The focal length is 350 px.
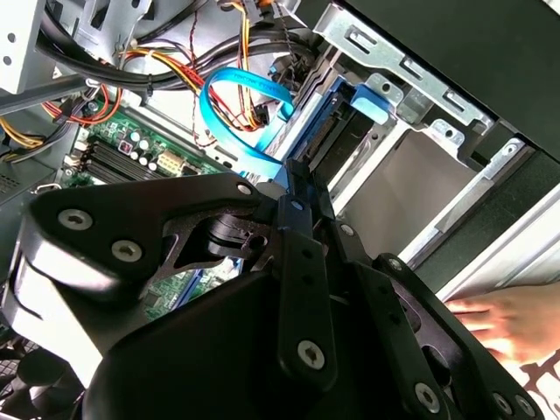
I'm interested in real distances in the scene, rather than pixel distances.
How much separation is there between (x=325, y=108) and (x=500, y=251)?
0.314 metres

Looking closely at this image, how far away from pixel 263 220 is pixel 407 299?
52 millimetres

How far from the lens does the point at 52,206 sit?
0.230 feet

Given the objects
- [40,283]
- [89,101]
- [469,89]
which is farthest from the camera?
[89,101]

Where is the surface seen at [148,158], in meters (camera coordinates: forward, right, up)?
(0.310, -0.117, 0.044)

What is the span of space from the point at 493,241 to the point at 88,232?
165mm

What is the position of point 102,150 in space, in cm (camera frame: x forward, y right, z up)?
(30.9, -15.8, 5.2)

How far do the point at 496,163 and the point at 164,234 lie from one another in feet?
0.463

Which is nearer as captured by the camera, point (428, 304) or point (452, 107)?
point (428, 304)

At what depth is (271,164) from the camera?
157 mm

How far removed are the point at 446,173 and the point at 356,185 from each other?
6.1cm

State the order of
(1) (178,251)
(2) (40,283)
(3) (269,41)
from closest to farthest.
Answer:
(2) (40,283), (1) (178,251), (3) (269,41)

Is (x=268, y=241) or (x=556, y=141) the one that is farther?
(x=556, y=141)

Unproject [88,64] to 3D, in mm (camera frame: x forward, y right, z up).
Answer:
(214, -119, 90)

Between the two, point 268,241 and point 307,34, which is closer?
point 268,241

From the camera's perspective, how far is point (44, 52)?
7.32 inches

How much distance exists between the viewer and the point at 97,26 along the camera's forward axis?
9.05 inches

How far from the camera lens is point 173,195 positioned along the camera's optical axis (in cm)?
9.2

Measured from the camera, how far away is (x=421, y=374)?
0.234ft

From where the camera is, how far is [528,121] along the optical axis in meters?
0.135

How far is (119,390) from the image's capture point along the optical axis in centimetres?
5.2

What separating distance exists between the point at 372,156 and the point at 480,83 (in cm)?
5.2

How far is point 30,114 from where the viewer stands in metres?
0.313
